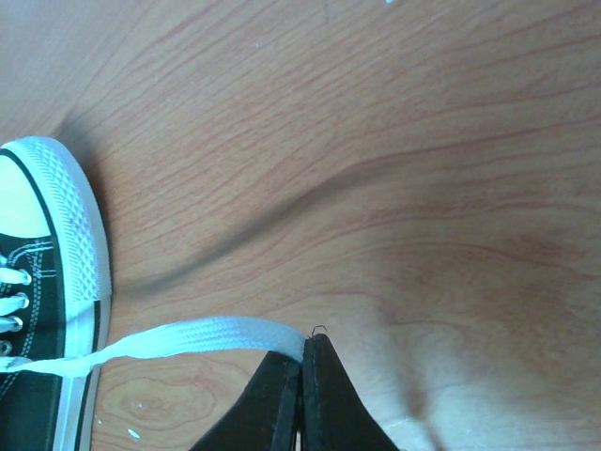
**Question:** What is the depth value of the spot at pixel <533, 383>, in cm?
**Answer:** around 10.2 centimetres

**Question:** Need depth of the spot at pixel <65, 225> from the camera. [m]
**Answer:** around 0.197 metres

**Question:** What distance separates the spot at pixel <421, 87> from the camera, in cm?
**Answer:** around 11.7 centimetres

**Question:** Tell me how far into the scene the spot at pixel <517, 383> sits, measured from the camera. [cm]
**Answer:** around 10.4 centimetres

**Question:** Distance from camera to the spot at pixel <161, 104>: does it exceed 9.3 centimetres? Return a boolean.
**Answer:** true

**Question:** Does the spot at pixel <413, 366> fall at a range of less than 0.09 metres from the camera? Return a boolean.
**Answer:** false

